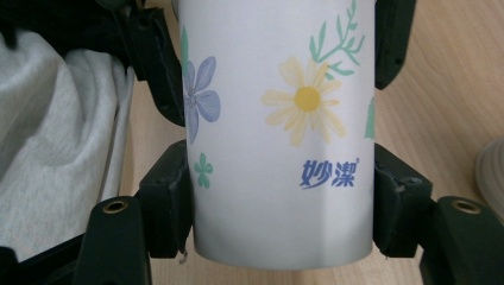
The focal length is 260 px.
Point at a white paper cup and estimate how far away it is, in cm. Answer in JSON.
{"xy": [278, 54], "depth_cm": 6.2}
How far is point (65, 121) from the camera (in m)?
0.187
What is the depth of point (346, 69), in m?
0.066
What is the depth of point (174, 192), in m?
0.066
